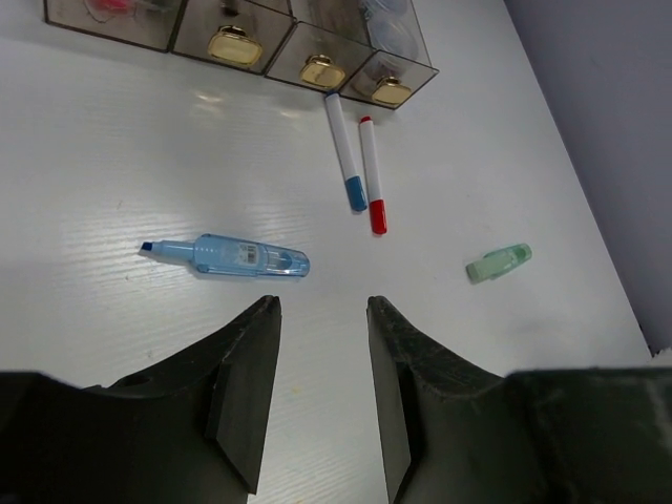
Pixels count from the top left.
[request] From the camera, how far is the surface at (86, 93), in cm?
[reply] ~27.1 centimeters
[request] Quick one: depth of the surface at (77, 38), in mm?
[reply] ~279 millimeters
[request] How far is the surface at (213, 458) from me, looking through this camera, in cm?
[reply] ~7.2 centimeters
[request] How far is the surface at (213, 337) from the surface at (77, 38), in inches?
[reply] ~11.3 inches
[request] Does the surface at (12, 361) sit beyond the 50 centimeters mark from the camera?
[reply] no
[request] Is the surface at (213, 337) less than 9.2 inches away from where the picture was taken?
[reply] yes
